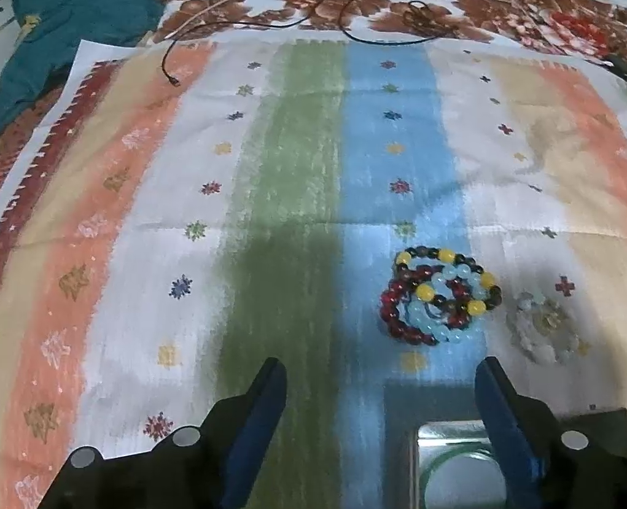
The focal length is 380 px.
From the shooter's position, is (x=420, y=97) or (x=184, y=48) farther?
(x=184, y=48)

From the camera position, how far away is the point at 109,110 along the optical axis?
48.7 cm

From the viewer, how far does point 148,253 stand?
327 millimetres

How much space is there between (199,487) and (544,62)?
0.718 m

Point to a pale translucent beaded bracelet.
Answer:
(543, 328)

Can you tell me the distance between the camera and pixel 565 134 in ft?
1.281

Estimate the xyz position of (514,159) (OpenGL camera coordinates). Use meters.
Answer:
(0.219, 0.109, -0.367)

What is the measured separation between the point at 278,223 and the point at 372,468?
21.6cm

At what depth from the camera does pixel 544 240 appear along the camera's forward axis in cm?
30.1

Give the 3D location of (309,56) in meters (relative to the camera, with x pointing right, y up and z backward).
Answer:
(-0.017, 0.293, -0.509)

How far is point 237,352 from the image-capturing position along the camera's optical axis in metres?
0.268

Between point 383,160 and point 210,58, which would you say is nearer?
point 383,160

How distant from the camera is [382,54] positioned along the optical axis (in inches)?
19.88

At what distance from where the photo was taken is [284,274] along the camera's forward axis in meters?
0.306

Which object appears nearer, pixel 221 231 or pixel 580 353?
pixel 580 353

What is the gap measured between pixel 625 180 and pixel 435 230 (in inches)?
11.09

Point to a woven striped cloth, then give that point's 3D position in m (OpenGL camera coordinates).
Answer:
(282, 163), at (-0.034, 0.094, -0.384)

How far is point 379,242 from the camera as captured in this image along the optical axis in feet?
1.043

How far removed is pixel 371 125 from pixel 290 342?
0.264 meters
